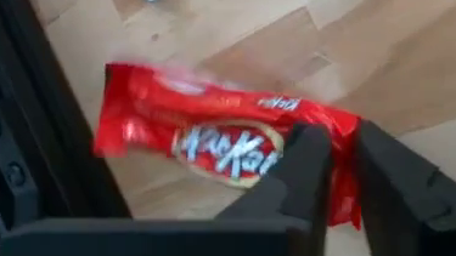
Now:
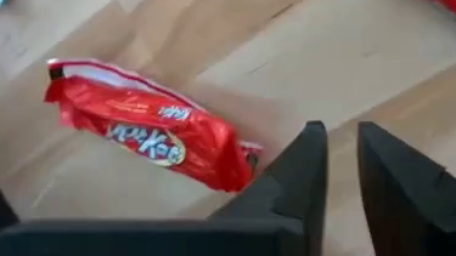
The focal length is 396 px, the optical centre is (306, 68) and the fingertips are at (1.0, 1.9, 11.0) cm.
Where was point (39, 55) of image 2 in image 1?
[189, 65]
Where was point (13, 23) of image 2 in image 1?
[164, 21]
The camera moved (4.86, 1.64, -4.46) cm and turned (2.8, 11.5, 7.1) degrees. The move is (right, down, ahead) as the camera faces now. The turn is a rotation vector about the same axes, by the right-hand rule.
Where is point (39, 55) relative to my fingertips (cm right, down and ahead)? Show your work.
In image 1: (189, 65)
Lens distortion: small
Without the rotation = (189, 65) rotated by (-2.8, -11.5, -7.1) degrees = (98, 106)
Disparity in x = 98 − 39 = 59 px
Pixels from centre = 98 − 306 = -208 px
Depth = (focal length × move right − pixels from centre × move ahead) ÷ disparity = (396 × 4.86 − (-208) × (-4.46)) ÷ 59 = (1924.56 − 927.68) ÷ 59 = 996.88 ÷ 59 = 16.9 cm
Right of the camera ≈ -11.6 cm
Down from the camera ≈ -0.6 cm
From the fingertips = (right, down, depth) − fingertips = (-11.6, -0.6, 16.9) − (1.0, 1.9, 11.0) = (-12.6, -2.5, 5.9) cm
Between the fingers? no
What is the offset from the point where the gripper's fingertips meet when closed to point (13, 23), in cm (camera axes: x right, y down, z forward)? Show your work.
In image 1: (164, 21)
Lens distortion: small
Without the rotation = (164, 21) rotated by (-2.8, -11.5, -7.1) degrees = (63, 62)
Disparity in x = 63 − 13 = 50 px
Pixels from centre = 63 − 306 = -243 px
Depth = (focal length × move right − pixels from centre × move ahead) ÷ disparity = (396 × 4.86 − (-243) × (-4.46)) ÷ 50 = (1924.56 − 1083.78) ÷ 50 = 840.78 ÷ 50 = 16.8 cm
Right of the camera ≈ -12.6 cm
Down from the camera ≈ -2.0 cm
From the fingertips = (right, down, depth) − fingertips = (-12.6, -2.0, 16.8) − (1.0, 1.9, 11.0) = (-13.6, -3.9, 5.8) cm
Between the fingers? no
